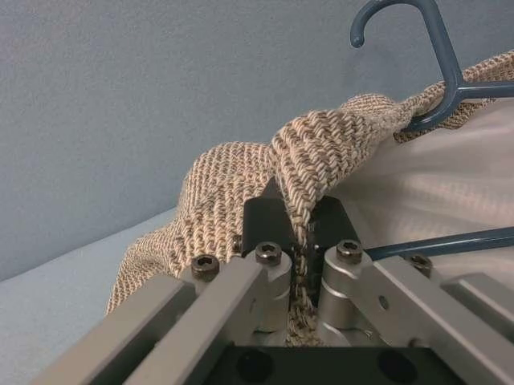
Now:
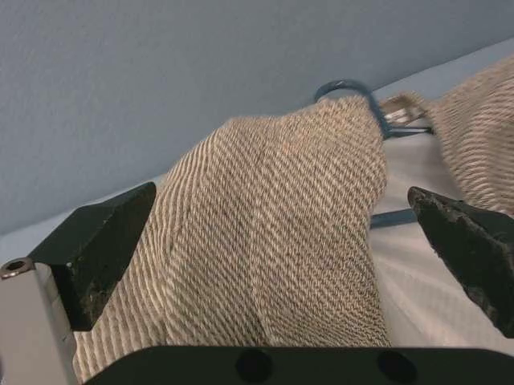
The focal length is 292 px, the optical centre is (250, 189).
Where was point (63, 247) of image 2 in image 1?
on the gripper
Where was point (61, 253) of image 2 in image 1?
on the gripper
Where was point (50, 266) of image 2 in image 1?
on the gripper
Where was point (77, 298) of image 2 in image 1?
on the gripper
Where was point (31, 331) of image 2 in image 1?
out of view
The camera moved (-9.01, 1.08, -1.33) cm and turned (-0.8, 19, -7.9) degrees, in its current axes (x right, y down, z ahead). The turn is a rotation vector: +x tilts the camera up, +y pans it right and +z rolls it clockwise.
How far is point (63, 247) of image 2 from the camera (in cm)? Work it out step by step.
Same point in image 1: it moves with the camera, so can't triangulate
Depth ≈ 7.8 cm
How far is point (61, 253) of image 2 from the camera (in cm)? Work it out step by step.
Same point in image 1: it moves with the camera, so can't triangulate
Depth ≈ 7.5 cm
